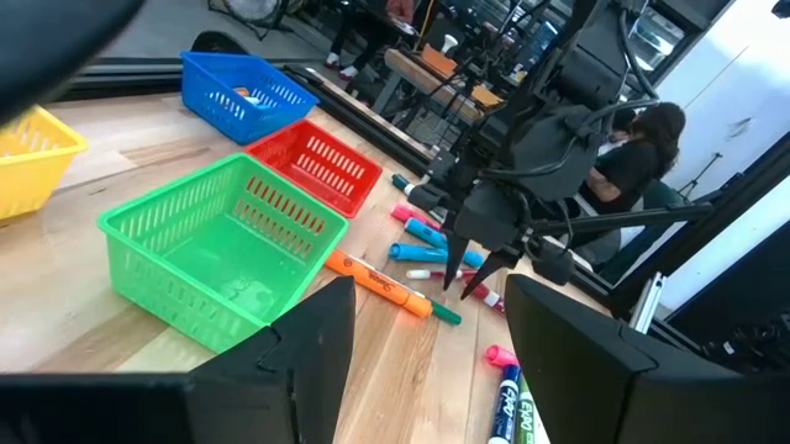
<question>After a left-right flip of the image, is the blue marker at (506, 413) to the right or left of the orange marker at (347, 265)? Return JSON.</question>
<answer>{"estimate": "left"}</answer>
<question>To slide the orange marker at (347, 265) until it touches the blue marker at (506, 413), which way, right or left, must the orange marker at (347, 265) be pushed as seen in the image? Return JSON.</question>
<answer>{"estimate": "right"}</answer>
